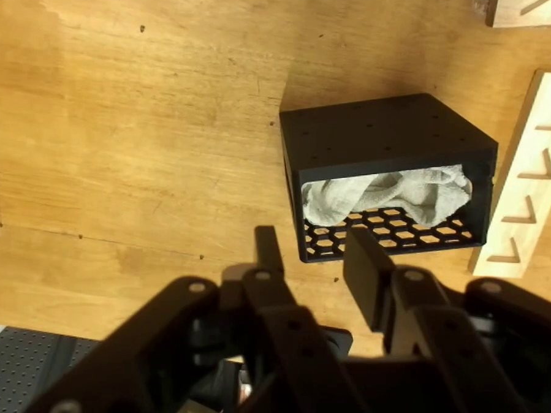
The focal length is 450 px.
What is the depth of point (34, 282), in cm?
51.8
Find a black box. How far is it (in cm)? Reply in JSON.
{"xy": [402, 133], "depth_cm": 32.4}
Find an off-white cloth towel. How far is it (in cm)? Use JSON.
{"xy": [429, 191], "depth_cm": 33.7}
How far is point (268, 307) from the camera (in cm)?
10.9
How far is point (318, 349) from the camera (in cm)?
9.0
